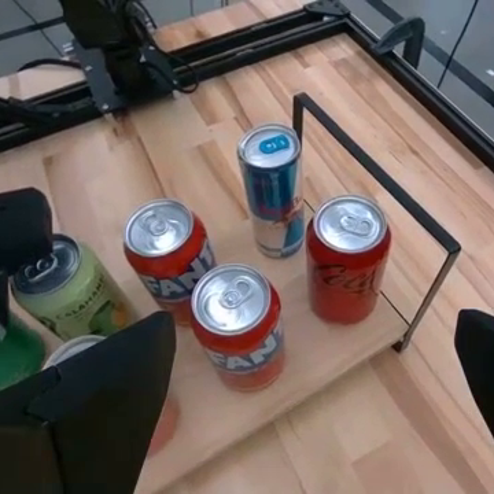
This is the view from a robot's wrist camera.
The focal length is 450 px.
[request] How far is the slim blue can at [269, 148] to the green can at [65, 287]?
[reply] 191 millimetres
[request] the red can at [347, 231], width
[reply] 61 millimetres
[request] What's the grasp width for the slim blue can at [269, 148]?
[reply] 48 millimetres
